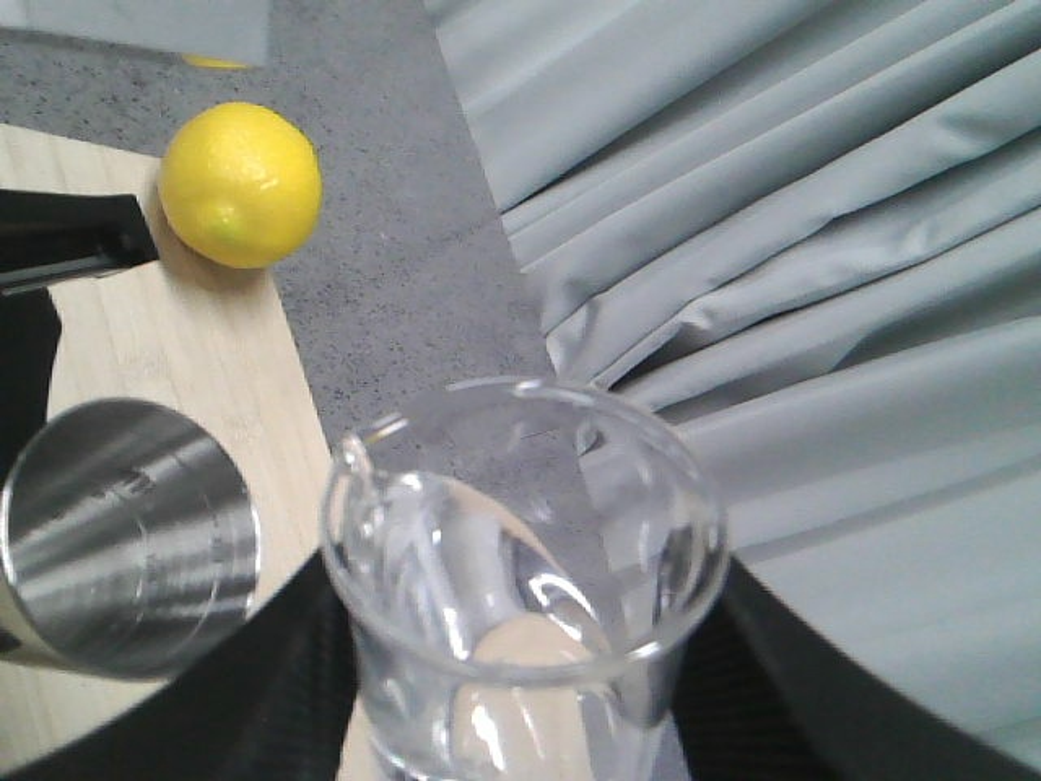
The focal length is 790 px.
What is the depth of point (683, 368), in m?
0.64
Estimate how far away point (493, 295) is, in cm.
65.2
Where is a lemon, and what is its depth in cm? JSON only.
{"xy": [239, 178], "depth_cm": 31.8}
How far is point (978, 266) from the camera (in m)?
0.54
